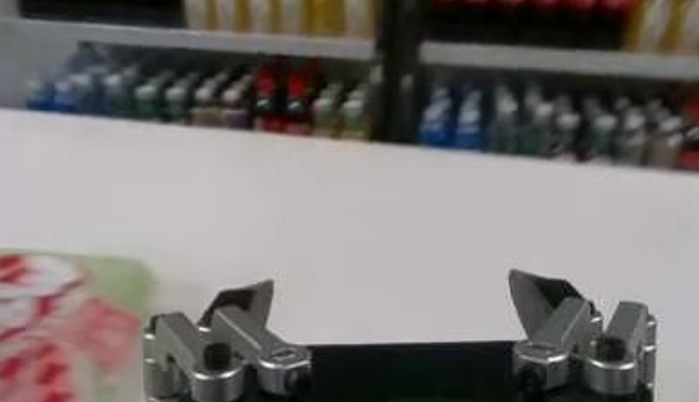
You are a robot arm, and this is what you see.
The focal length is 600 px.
depth to the point at (x=629, y=203): 20.4 inches
depth to the point at (x=364, y=105): 55.1 inches
depth to the point at (x=437, y=299): 16.0 inches
depth to the point at (x=363, y=248): 18.0 inches
depth to the point at (x=424, y=181): 21.8 inches
depth to the point at (x=696, y=357): 14.1 inches
